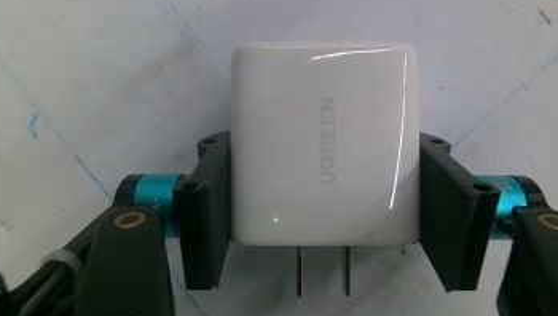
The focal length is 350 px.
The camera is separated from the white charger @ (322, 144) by 3 in.
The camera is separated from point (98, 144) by 4 in.
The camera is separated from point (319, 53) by 3 in.
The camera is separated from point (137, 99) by 4 in.
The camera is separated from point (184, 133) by 4 in.
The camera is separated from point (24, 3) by 5 in.
